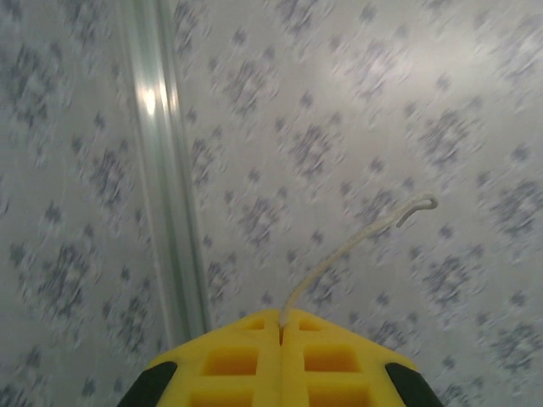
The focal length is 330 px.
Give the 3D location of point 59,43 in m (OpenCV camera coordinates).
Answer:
(-0.152, -0.113, 0.232)

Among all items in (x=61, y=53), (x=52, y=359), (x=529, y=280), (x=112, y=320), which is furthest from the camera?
(x=529, y=280)

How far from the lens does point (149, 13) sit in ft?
0.990

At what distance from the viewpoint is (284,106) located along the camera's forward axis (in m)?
0.309

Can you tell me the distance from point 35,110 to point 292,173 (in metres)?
0.203

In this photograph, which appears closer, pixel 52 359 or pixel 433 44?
pixel 52 359

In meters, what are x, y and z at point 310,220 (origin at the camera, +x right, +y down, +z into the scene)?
(0.034, 0.016, 0.323)

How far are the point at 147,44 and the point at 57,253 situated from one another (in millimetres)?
200

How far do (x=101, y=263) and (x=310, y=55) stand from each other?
0.248 metres

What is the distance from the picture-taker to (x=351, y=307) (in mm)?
329

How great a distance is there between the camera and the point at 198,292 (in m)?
0.351

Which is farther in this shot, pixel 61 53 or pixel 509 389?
pixel 509 389

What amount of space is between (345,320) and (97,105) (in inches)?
11.67

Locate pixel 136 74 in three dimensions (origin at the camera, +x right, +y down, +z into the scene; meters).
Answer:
(-0.127, -0.118, 0.300)

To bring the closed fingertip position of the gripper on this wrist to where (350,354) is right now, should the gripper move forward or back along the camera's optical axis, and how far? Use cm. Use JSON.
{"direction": "back", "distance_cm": 2.3}

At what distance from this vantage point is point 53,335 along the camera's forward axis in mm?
213

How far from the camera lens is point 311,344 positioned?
0.072m

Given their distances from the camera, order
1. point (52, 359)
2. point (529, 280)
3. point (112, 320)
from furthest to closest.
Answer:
point (529, 280)
point (112, 320)
point (52, 359)

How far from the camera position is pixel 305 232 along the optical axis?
32.6cm

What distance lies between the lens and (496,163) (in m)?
0.279

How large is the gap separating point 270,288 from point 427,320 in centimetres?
15.5

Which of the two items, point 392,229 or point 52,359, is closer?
point 52,359

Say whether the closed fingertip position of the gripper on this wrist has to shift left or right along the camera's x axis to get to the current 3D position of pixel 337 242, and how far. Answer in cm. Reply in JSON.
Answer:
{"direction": "right", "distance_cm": 5.8}

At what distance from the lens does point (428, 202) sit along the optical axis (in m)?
0.297

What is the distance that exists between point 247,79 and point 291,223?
0.470 ft

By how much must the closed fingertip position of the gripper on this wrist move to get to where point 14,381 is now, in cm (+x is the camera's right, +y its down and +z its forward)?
(-15.0, 6.7, 9.5)

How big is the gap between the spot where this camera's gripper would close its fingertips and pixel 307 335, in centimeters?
2.0
